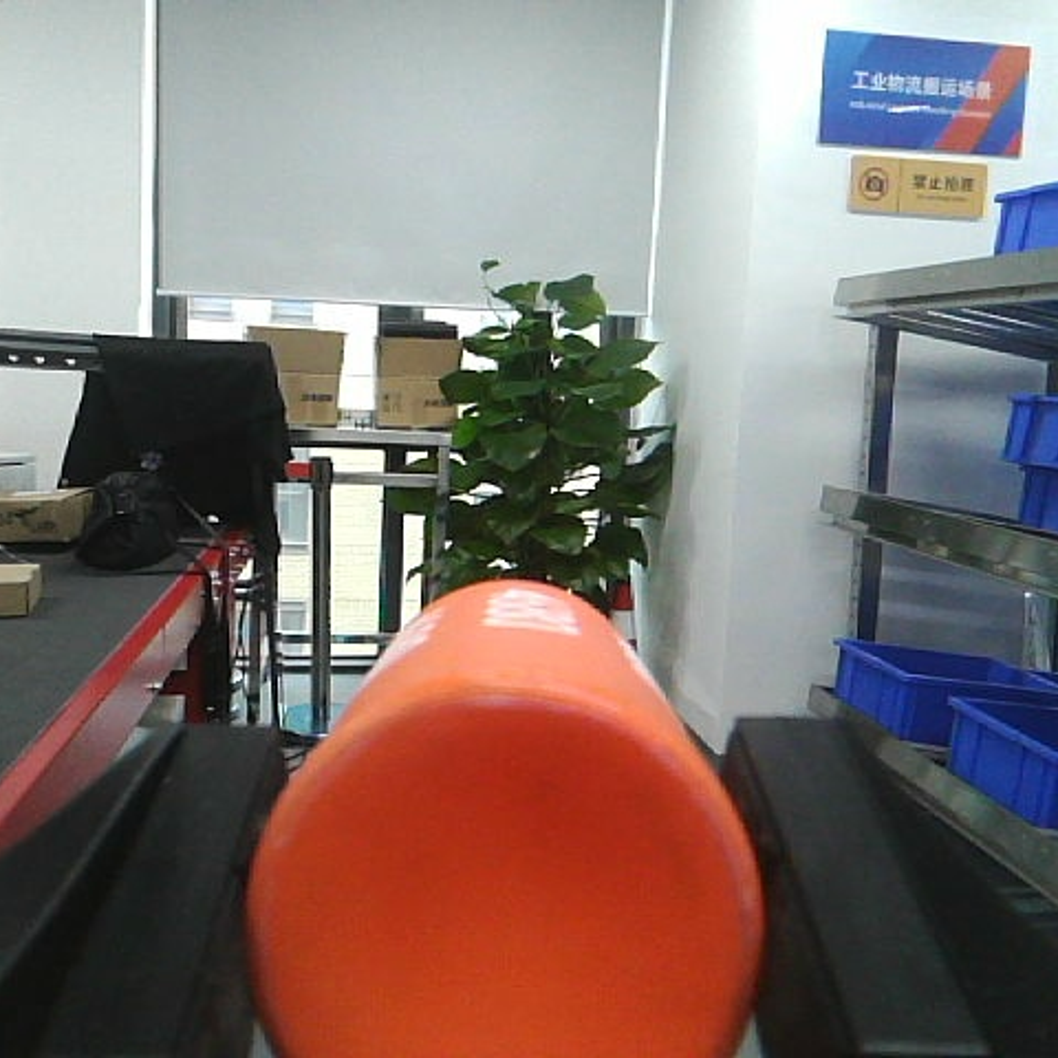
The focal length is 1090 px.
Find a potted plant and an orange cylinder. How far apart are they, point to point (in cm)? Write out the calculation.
Potted plant: pixel (558, 474), depth ~ 274.7 cm
Orange cylinder: pixel (503, 865), depth ~ 9.8 cm
Offset across the image ~ 18.9 cm
Depth offset = 274.7 - 9.8 = 264.9 cm
Straight-line distance = sqrt(offset across the image**2 + depth offset**2) = sqrt(18.9**2 + 264.9**2) = 265.6 cm
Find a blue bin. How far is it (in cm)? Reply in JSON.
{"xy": [1023, 754], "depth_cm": 183.3}
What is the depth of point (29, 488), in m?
2.090
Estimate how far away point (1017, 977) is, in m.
0.080
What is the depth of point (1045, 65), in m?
2.433
